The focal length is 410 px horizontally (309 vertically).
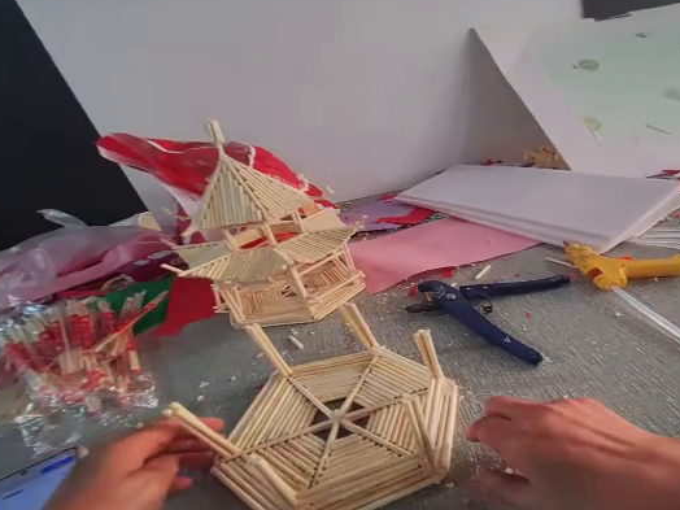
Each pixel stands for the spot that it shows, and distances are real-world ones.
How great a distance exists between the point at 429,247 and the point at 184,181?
1.272 feet

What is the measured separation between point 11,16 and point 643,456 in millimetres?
1170

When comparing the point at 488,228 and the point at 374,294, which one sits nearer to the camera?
the point at 374,294

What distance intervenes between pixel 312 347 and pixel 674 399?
333mm

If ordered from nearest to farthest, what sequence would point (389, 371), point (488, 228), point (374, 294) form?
point (389, 371)
point (374, 294)
point (488, 228)

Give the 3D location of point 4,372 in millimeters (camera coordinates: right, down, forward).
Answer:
(-347, 166, 513)

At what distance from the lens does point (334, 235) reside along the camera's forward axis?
1.619ft

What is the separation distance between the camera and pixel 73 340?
533 mm

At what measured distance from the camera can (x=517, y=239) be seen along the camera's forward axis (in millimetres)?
575

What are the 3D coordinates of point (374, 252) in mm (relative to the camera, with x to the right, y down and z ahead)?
(60, -6, 650)

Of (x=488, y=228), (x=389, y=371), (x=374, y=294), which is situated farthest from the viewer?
(x=488, y=228)

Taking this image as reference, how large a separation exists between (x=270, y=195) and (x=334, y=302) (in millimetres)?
184

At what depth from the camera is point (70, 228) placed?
0.892 metres

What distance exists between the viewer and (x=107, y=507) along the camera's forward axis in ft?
0.758

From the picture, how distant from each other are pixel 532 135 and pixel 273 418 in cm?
97.5

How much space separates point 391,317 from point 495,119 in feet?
2.602

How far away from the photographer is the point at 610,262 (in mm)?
420

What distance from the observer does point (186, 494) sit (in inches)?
12.22

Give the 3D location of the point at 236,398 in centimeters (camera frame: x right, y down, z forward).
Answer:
(-9.0, 17.7, 40.4)

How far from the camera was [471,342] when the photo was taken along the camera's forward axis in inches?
15.15

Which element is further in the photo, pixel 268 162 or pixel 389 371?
pixel 268 162

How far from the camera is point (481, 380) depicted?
33.6cm
